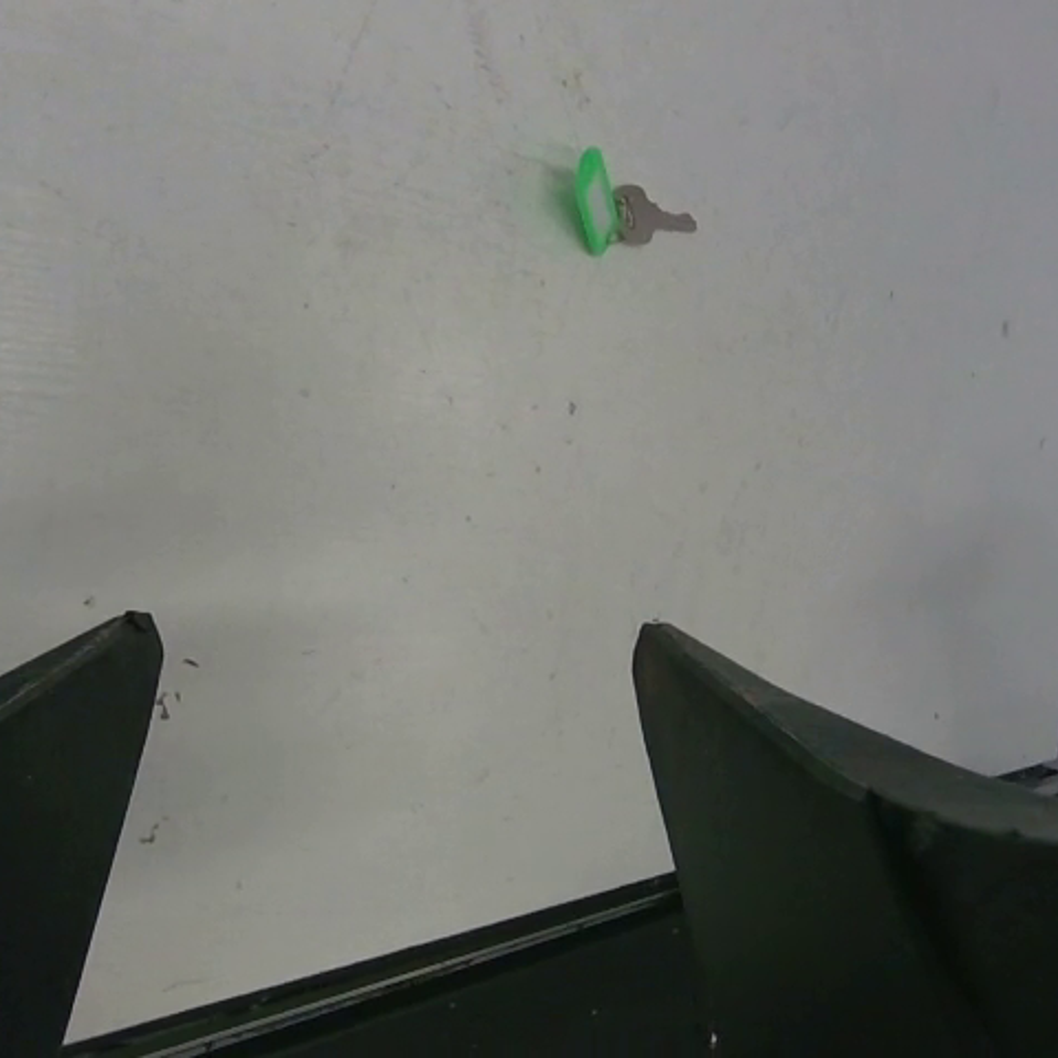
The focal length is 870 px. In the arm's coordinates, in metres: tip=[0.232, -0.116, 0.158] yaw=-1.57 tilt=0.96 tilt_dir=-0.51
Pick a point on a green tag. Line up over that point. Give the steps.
Green tag: pixel (594, 186)
Where the gripper would land: (140, 558)
Offset right in the picture ≈ 0.169 m
Offset up in the picture ≈ 0.137 m
Picture right, in the arm's axes = (cos(yaw), sin(yaw)) = (cos(-1.57), sin(-1.57)) = (0.001, -1.000)
Picture up, in the arm's axes = (-sin(yaw), cos(yaw)) = (1.000, 0.001)
Move = offset right × picture right + offset up × picture up = 0.169 × (0.001, -1.000) + 0.137 × (1.000, 0.001) = (0.137, -0.169) m
Target = tip + move = (0.232, -0.116) + (0.137, -0.169) = (0.369, -0.285) m
Distance to move = √(0.137² + (-0.169)²) = 0.218 m
Lined up to begin with (within 0.02 m)? 0.218 ≥ 0.02, so no
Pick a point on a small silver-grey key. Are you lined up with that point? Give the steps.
Small silver-grey key: pixel (642, 219)
Where the gripper would land: (140, 558)
Offset right in the picture ≈ 0.213 m
Offset up in the picture ≈ 0.135 m
Picture right, in the arm's axes = (cos(yaw), sin(yaw)) = (cos(-1.57), sin(-1.57)) = (0.001, -1.000)
Picture up, in the arm's axes = (-sin(yaw), cos(yaw)) = (1.000, 0.001)
Move = offset right × picture right + offset up × picture up = 0.213 × (0.001, -1.000) + 0.135 × (1.000, 0.001) = (0.135, -0.213) m
Target = tip + move = (0.232, -0.116) + (0.135, -0.213) = (0.367, -0.329) m
Distance to move = √(0.135² + (-0.213)²) = 0.252 m
Lined up (within 0.02 m)? 0.252 ≥ 0.02, so no
